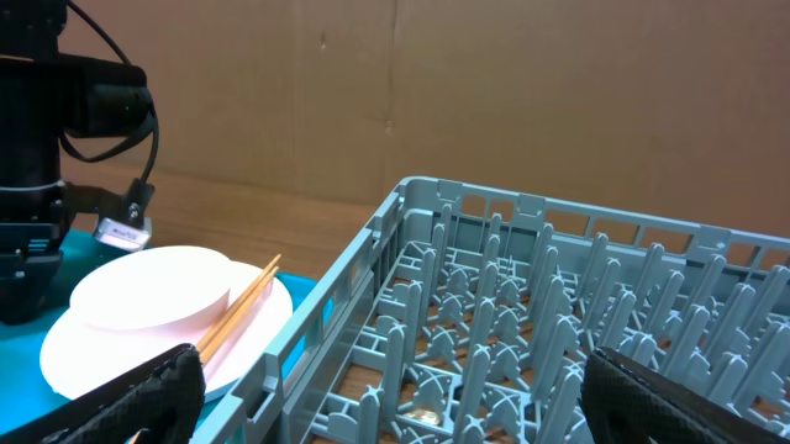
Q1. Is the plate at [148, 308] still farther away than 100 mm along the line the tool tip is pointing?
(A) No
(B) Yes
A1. B

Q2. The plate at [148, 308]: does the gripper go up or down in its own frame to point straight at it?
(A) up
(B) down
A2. B

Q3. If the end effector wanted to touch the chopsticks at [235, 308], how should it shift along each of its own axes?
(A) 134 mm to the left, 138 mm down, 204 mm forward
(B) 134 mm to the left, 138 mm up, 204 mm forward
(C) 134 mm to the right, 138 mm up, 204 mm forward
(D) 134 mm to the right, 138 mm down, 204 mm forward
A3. A

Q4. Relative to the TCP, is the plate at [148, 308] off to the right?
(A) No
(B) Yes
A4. A

